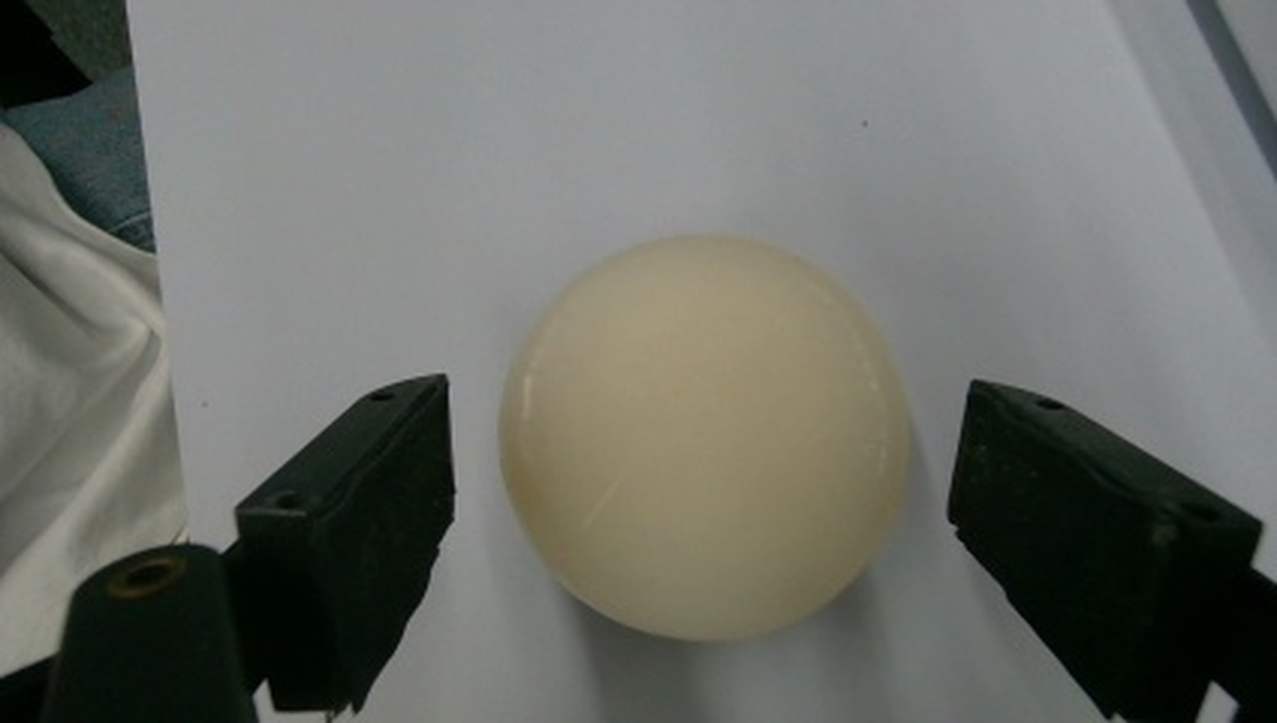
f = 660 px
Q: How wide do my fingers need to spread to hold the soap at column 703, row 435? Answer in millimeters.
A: About 62 millimeters
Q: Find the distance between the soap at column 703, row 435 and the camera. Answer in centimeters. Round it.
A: About 9 centimeters
